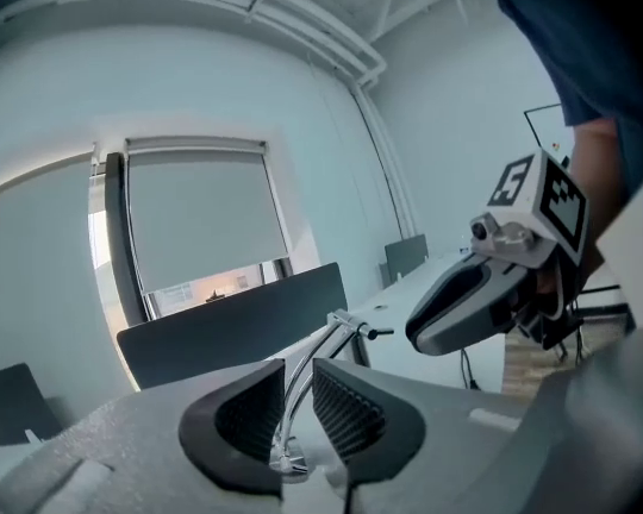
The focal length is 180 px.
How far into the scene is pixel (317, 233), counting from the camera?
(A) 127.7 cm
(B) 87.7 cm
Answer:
(B) 87.7 cm
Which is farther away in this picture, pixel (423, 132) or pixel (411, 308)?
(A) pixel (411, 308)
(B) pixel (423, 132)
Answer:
(B) pixel (423, 132)
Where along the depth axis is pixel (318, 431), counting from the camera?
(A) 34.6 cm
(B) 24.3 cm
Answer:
(B) 24.3 cm
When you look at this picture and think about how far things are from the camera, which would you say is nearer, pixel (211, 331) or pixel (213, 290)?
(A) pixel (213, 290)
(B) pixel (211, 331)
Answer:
(B) pixel (211, 331)
